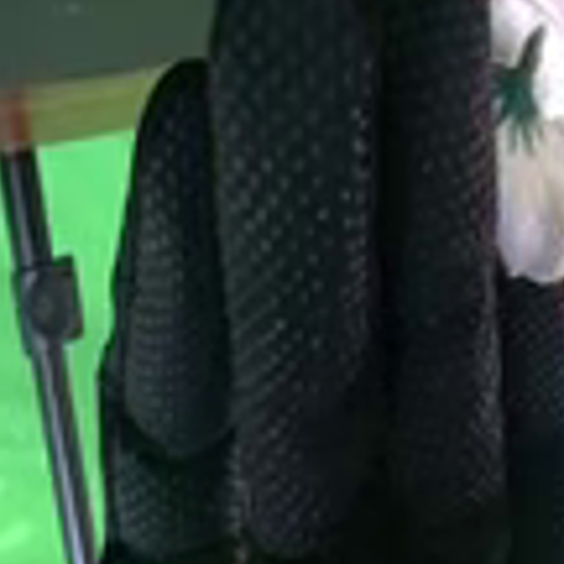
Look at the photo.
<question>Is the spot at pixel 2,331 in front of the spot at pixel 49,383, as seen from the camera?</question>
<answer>No.</answer>
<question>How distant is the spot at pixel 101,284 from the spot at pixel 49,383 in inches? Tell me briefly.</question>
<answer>Estimated: 33.5 inches.</answer>
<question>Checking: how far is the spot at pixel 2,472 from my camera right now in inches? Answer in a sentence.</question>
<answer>The spot at pixel 2,472 sits about 45.9 inches away.</answer>
